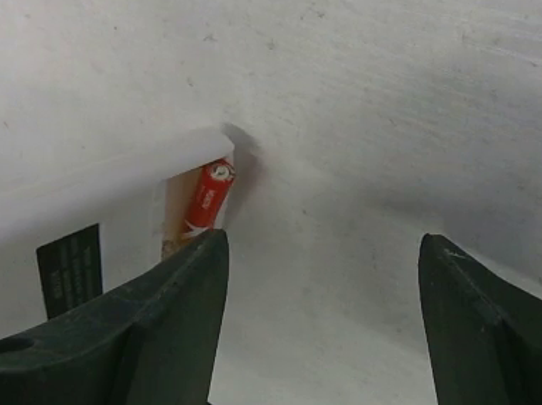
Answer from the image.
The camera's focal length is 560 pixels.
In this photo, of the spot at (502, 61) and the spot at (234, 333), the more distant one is the spot at (234, 333).
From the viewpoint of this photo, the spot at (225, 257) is 5.9 inches away.
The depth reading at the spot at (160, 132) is 8.4 inches.
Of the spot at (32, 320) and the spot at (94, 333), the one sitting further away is the spot at (32, 320).
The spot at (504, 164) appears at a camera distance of 5.3 inches.
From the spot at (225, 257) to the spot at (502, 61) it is 3.3 inches.
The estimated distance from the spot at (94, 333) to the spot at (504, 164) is 4.0 inches.
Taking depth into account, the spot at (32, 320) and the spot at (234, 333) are 4.1 inches apart.
